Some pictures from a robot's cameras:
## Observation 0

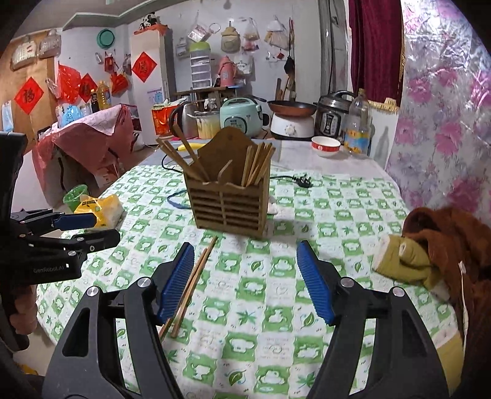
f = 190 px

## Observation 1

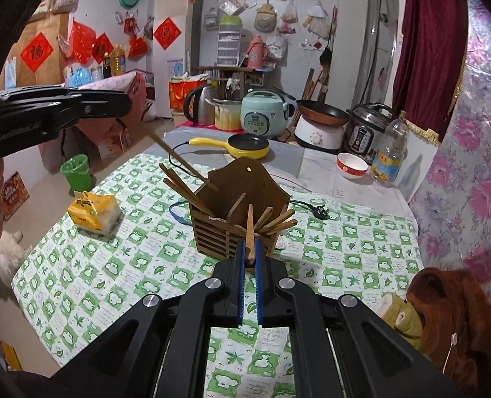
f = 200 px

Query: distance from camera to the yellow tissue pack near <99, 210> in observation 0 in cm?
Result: The estimated depth of the yellow tissue pack near <99, 210> in observation 0 from the camera is 34.3 cm.
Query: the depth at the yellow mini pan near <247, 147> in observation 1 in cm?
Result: Looking through the camera, the yellow mini pan near <247, 147> in observation 1 is about 66.5 cm away.
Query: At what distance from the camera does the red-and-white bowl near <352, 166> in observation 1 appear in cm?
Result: The red-and-white bowl near <352, 166> in observation 1 is at a depth of 62.3 cm.
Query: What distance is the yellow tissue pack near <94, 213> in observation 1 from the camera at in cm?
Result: Looking through the camera, the yellow tissue pack near <94, 213> in observation 1 is about 34.5 cm away.
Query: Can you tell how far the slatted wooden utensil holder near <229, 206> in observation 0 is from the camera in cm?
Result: The estimated depth of the slatted wooden utensil holder near <229, 206> in observation 0 from the camera is 33.2 cm.
